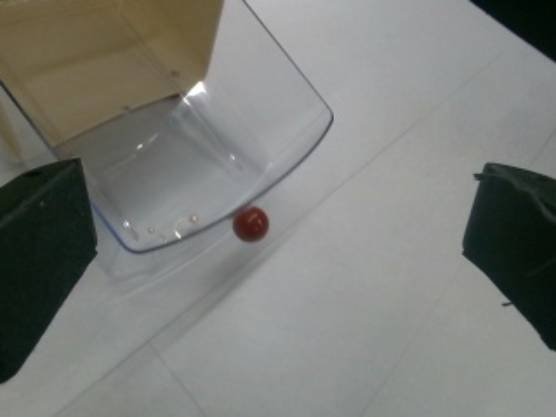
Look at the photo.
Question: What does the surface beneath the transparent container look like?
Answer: It is a pale, whitish flat surface with thin lines running across it.

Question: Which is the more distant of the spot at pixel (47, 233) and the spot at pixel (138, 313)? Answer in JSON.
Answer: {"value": "spot at pixel (138, 313)"}

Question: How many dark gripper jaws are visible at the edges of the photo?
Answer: Two dark gripper jaws are visible.

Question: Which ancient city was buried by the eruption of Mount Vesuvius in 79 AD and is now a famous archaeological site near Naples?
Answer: The city was Pompeii.

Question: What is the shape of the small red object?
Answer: Round, like a ball.

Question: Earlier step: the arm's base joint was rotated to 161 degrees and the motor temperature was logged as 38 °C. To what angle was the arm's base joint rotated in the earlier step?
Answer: The base joint was rotated to 161 degrees.

